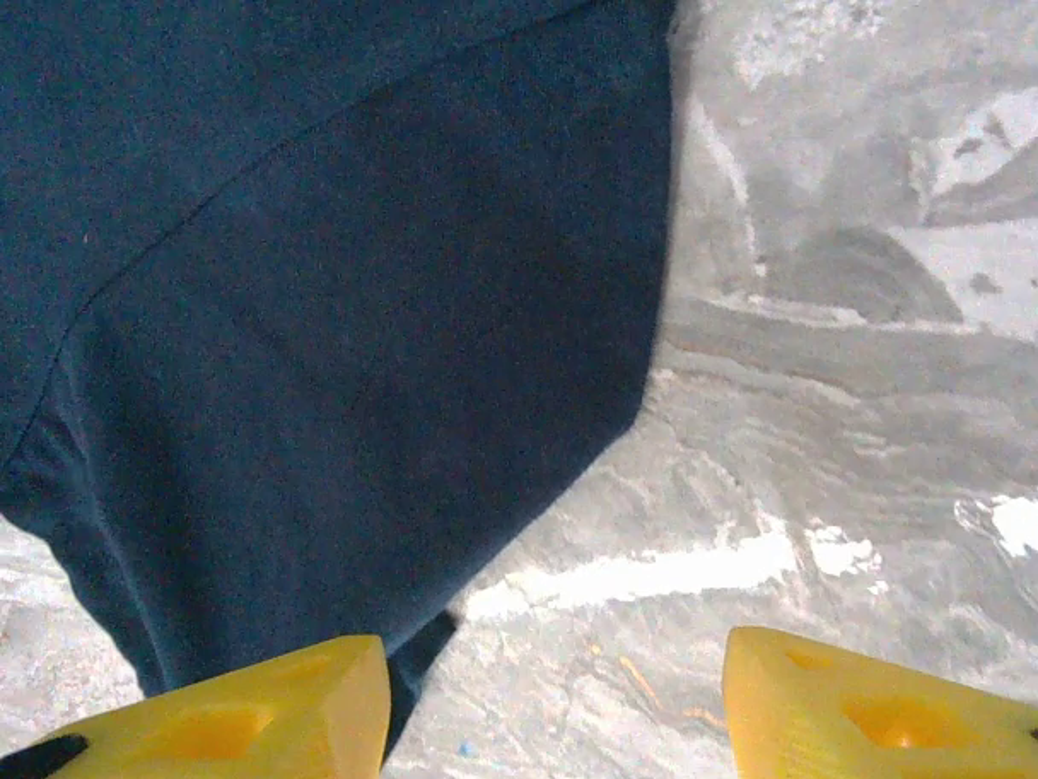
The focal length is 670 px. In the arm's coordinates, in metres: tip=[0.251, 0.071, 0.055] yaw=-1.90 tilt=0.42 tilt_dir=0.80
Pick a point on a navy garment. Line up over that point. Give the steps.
Navy garment: pixel (332, 251)
Spot straight below the gripper: (636, 533)
Offset right in the picture ≈ -0.061 m
Offset up in the picture ≈ 0.055 m
Picture right, in the arm's axes = (cos(yaw), sin(yaw)) = (cos(-1.90), sin(-1.90)) = (-0.323, -0.946)
Picture up, in the arm's axes = (-sin(yaw), cos(yaw)) = (0.946, -0.323)
Move = offset right × picture right + offset up × picture up = -0.061 × (-0.323, -0.946) + 0.055 × (0.946, -0.323) = (0.072, 0.040) m
Goal = tip + move = (0.251, 0.071) + (0.072, 0.040) = (0.323, 0.111) m
Distance to move = √(0.072² + 0.040²) = 0.082 m
Lined up already (within 0.02 m)? 0.082 ≥ 0.02, so no
